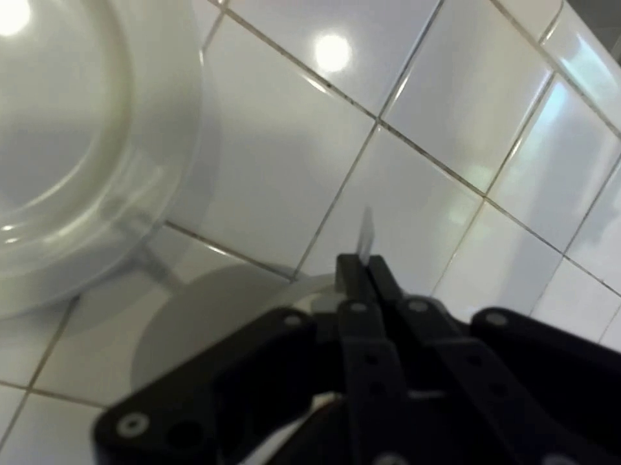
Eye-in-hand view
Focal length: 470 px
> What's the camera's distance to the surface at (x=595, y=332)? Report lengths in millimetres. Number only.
476
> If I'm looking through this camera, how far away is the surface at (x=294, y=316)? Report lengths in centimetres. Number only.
12.1
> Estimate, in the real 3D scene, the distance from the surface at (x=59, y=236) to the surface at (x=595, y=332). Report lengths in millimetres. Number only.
479
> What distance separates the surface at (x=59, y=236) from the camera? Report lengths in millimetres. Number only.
216
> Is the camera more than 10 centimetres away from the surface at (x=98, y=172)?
yep
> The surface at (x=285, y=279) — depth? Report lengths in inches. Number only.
11.8
